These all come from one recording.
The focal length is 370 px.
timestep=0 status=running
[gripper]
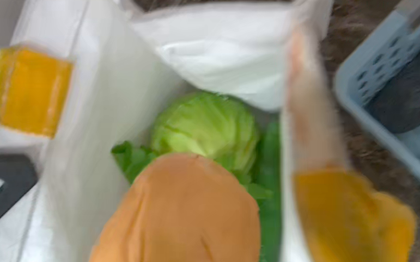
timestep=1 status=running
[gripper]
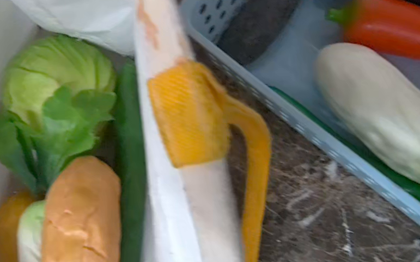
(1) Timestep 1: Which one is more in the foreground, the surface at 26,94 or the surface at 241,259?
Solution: the surface at 241,259
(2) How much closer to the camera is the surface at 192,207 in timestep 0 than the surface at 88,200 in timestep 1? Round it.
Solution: 13 centimetres
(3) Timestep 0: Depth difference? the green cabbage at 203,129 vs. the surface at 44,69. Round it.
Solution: 9 centimetres
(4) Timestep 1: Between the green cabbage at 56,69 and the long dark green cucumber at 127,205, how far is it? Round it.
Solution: 11 centimetres
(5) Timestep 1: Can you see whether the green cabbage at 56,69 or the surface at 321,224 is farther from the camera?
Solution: the surface at 321,224
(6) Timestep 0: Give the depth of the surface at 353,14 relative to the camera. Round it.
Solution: 36 centimetres
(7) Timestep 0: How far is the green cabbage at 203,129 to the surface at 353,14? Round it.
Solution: 19 centimetres
